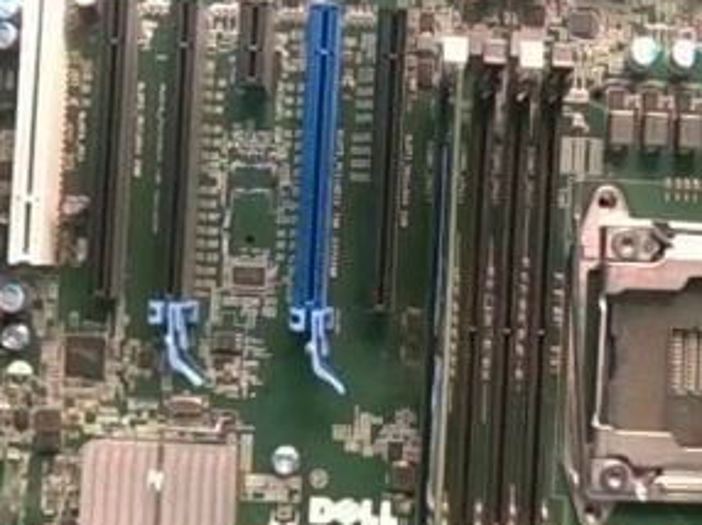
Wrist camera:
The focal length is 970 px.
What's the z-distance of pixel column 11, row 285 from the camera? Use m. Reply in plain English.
Its depth is about 0.290 meters.
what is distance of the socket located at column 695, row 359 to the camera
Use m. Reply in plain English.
I'd say 0.288 meters.
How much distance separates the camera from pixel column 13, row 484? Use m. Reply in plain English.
0.296 meters or so.
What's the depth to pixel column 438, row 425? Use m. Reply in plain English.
The camera is 0.270 meters from pixel column 438, row 425.
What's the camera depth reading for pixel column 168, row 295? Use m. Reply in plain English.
Pixel column 168, row 295 sits about 0.286 meters away.
